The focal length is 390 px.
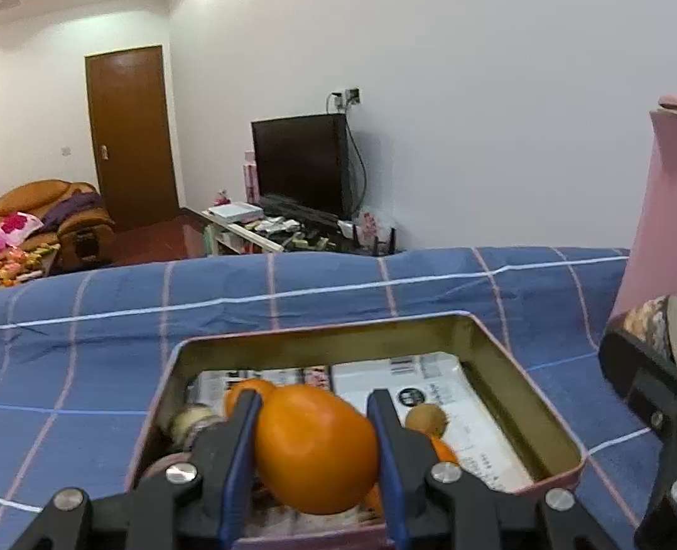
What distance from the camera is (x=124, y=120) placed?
136.32 inches

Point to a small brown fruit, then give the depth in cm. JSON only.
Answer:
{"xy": [427, 419], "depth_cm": 19.2}

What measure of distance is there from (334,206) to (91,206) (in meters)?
2.519

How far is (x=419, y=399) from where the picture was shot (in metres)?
0.239

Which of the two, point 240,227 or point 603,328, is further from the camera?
point 240,227

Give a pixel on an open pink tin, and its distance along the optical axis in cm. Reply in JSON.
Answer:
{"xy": [520, 380], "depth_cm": 18.6}

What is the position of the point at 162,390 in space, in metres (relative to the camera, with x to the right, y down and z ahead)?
(-0.096, 0.062, 0.187)

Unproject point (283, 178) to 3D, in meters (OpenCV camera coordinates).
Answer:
(-0.270, -0.485, 1.874)

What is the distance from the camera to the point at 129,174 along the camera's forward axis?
3.668 m

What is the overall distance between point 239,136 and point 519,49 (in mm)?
2078

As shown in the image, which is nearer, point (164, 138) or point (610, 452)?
point (610, 452)

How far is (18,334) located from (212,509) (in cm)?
34.2

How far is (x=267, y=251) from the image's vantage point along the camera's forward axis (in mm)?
1669

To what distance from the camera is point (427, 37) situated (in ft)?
3.745

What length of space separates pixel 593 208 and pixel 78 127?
4.313 m

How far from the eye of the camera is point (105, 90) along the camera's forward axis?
321.9 cm

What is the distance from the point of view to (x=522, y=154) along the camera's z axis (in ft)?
3.325

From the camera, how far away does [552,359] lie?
26.8 cm

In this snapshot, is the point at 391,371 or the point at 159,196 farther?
the point at 159,196
